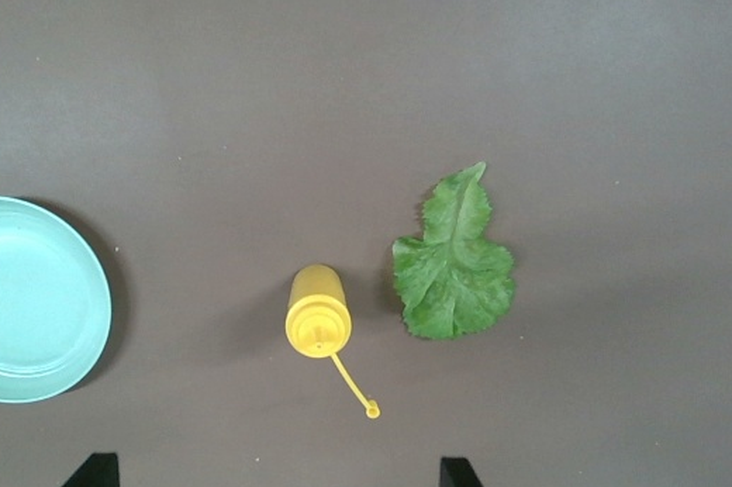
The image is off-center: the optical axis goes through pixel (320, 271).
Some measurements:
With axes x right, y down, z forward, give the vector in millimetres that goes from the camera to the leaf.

126, 10, 520

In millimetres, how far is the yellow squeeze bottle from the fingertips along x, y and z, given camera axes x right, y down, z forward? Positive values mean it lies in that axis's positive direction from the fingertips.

10, -27, 217

